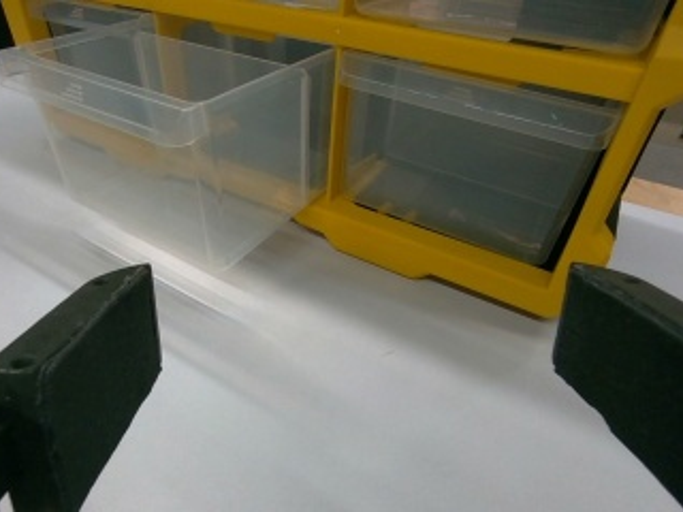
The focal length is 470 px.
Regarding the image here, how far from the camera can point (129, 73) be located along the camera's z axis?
25.2 cm

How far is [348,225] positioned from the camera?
0.251 meters

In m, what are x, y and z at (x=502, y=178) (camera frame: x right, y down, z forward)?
(0.073, -0.035, 0.215)

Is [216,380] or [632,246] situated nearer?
[216,380]

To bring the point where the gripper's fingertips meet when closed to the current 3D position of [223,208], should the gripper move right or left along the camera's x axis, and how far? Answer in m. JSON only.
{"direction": "left", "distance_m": 0.053}

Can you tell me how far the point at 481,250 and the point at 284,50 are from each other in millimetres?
140

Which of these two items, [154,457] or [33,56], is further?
[33,56]

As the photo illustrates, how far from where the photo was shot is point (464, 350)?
0.699 ft

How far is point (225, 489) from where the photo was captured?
0.155 meters

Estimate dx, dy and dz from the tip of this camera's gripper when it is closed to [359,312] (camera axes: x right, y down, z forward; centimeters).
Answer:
(0.6, 2.1, 11.5)

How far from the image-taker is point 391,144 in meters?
0.234

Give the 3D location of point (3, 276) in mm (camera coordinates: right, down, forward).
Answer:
(-176, 11, 230)

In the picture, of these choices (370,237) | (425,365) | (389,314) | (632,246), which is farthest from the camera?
(632,246)

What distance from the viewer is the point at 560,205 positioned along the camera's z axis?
20.7cm

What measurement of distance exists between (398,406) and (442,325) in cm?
5.3

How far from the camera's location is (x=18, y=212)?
0.276 m

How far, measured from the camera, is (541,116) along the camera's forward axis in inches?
7.19

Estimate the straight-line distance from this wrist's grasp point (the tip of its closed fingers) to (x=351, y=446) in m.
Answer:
0.087

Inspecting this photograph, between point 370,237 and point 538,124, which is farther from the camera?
point 370,237

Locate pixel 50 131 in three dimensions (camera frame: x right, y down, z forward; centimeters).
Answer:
(-14.3, -6.1, 21.9)

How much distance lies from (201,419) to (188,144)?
0.338 ft

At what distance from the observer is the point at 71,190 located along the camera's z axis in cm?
24.1

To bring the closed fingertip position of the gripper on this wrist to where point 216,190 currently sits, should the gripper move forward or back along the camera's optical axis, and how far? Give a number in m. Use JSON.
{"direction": "forward", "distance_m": 0.073}

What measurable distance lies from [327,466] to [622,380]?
11.1 cm

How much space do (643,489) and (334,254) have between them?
16.8 centimetres

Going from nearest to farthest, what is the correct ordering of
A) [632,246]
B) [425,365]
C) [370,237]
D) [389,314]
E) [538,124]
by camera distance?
[538,124]
[425,365]
[389,314]
[370,237]
[632,246]

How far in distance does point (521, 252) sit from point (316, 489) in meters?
0.143
